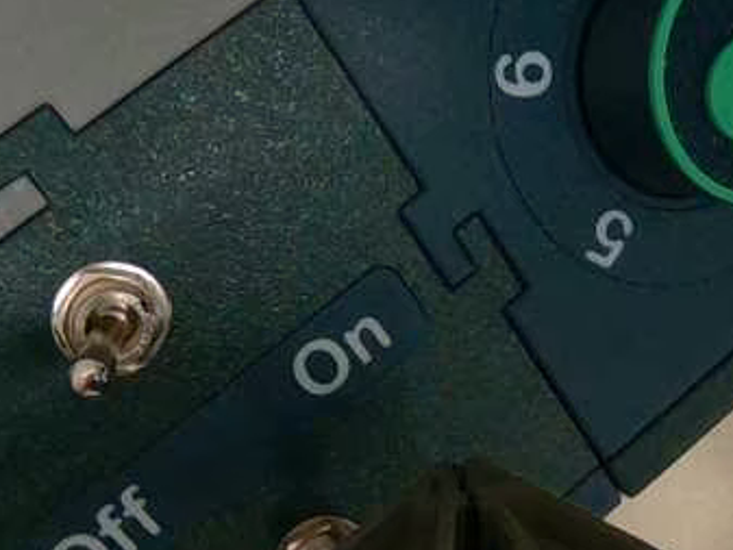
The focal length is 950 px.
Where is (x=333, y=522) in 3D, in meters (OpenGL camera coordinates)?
(-0.005, -0.041, -0.155)

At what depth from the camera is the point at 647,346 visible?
0.169 m

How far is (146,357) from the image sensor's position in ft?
0.464

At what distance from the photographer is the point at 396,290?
0.500 feet

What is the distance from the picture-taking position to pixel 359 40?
0.144 meters

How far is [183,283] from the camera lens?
0.142 m

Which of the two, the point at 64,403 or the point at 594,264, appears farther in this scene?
the point at 594,264

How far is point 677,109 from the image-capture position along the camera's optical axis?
141 millimetres

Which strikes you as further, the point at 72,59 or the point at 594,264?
the point at 594,264

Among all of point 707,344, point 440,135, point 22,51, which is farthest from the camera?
point 707,344

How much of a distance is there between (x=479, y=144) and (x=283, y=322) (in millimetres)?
42

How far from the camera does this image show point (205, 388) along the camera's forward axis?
146 millimetres

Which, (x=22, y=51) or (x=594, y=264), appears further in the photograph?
(x=594, y=264)

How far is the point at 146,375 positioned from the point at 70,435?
14 mm

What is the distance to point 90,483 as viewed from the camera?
5.59 inches

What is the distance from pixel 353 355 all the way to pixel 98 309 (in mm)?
40

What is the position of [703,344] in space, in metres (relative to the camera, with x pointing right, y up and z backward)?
(0.063, -0.013, -0.173)

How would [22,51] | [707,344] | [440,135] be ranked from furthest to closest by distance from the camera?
[707,344] → [440,135] → [22,51]

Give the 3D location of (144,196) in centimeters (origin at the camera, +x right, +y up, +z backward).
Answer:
(-3.2, 1.1, -13.8)

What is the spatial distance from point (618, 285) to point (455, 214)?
34 millimetres

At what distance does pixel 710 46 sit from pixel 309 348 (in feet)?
0.249

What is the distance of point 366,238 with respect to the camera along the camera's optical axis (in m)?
0.149

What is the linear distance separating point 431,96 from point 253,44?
2.9 cm
